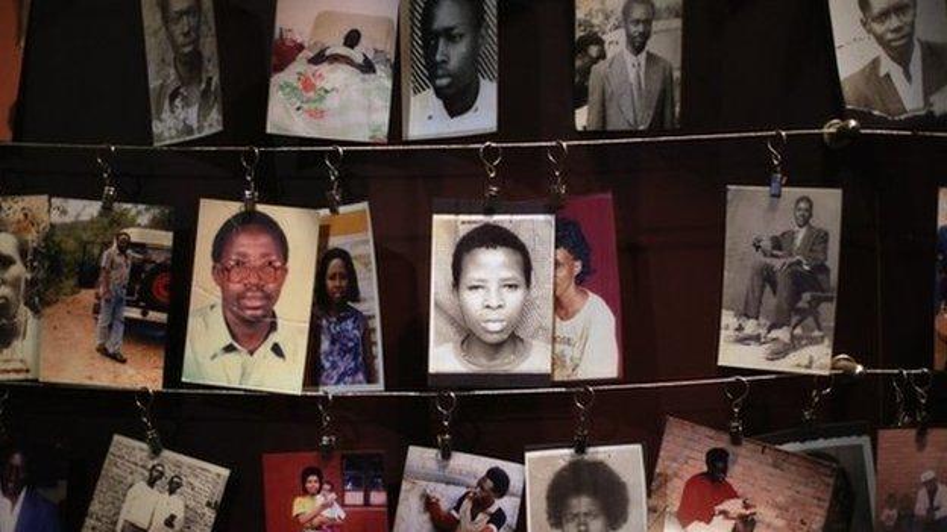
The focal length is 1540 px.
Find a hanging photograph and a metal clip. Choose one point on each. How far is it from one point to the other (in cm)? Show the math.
Hanging photograph: pixel (251, 296), depth ≈ 122.3 cm
Metal clip: pixel (445, 422), depth ≈ 122.2 cm
Offset in the image plane ≈ 18.4 cm
Depth offset = 122.3 - 122.2 = 0.1 cm
Straight-line distance = √(offset in the image plane² + depth offset²) = √(18.4² + 0.1²) = 18.4 cm
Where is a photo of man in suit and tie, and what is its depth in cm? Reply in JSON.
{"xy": [780, 279], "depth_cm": 121.4}
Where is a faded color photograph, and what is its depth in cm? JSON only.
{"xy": [106, 293], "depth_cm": 122.7}
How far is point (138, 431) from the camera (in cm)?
125.0
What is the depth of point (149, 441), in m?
1.23
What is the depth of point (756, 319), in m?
1.22
